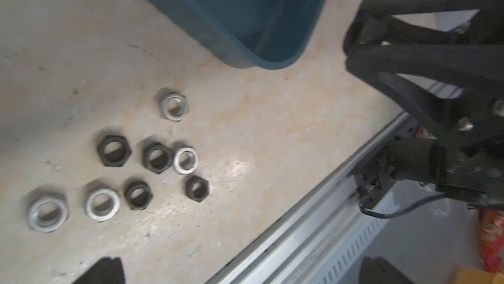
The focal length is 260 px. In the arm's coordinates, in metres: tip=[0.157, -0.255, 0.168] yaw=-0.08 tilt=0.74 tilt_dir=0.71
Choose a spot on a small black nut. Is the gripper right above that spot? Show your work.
Small black nut: pixel (139, 195)
Where the gripper would land: (141, 188)
Error right in the picture ~ 0.000 m
Error up in the picture ~ -0.007 m
Picture right, in the arm's axes = (cos(yaw), sin(yaw)) = (cos(-0.08), sin(-0.08)) = (0.997, -0.080)
Picture up, in the arm's axes = (-sin(yaw), cos(yaw)) = (0.080, 0.997)
Move = error right * picture right + error up * picture up = 0.000 * (0.997, -0.080) + (-0.007) * (0.080, 0.997) = (-0.001, -0.007) m
Goal = tip + move = (0.157, -0.255) + (-0.001, -0.007) = (0.156, -0.262) m
Length of the move = sqrt((-0.001)**2 + (-0.007)**2) = 0.007 m
Lined up (within 0.02 m)? 0.007 < 0.02, so yes
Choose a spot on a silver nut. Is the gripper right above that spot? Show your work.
Silver nut: pixel (47, 211)
Where the gripper would land: (141, 188)
Error right in the picture ~ -0.066 m
Error up in the picture ~ -0.010 m
Picture right, in the arm's axes = (cos(yaw), sin(yaw)) = (cos(-0.08), sin(-0.08)) = (0.997, -0.080)
Picture up, in the arm's axes = (-sin(yaw), cos(yaw)) = (0.080, 0.997)
Move = error right * picture right + error up * picture up = -0.066 * (0.997, -0.080) + (-0.010) * (0.080, 0.997) = (-0.067, -0.005) m
Goal = tip + move = (0.157, -0.255) + (-0.067, -0.005) = (0.090, -0.260) m
Length of the move = sqrt((-0.067)**2 + (-0.005)**2) = 0.067 m
Lined up (within 0.02 m)? 0.067 >= 0.02, so no
